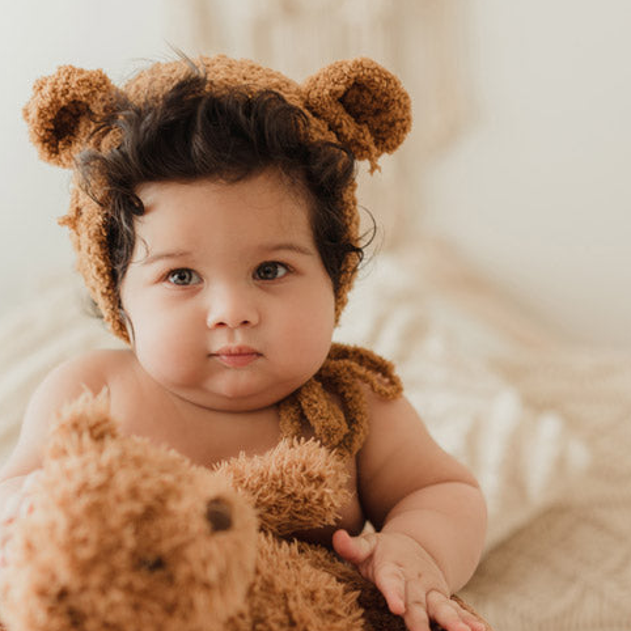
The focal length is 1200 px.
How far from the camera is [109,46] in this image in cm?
166

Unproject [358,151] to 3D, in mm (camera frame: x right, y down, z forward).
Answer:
(34, -135, 999)

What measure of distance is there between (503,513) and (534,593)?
4.0 inches

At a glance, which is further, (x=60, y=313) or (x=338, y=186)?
(x=60, y=313)

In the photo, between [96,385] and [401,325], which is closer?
[96,385]

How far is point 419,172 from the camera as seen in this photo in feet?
5.69

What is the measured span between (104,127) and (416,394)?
694 mm

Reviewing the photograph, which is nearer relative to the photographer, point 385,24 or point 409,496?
point 409,496

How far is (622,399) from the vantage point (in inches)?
63.4

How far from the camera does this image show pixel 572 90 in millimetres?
1751

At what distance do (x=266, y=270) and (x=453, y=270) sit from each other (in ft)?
2.77

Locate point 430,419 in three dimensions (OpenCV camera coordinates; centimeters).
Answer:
(14, 13, 149)

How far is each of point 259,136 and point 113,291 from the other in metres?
0.19

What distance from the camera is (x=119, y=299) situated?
990 millimetres

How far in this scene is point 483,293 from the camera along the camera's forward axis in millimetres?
1745

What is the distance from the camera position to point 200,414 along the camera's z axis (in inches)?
37.3

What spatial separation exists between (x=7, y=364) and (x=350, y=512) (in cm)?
75

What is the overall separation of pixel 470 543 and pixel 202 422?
23 cm

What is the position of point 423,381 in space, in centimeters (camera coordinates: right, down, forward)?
(13, 8, 152)

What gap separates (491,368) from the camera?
1591 mm

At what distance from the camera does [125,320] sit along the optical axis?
3.33 feet
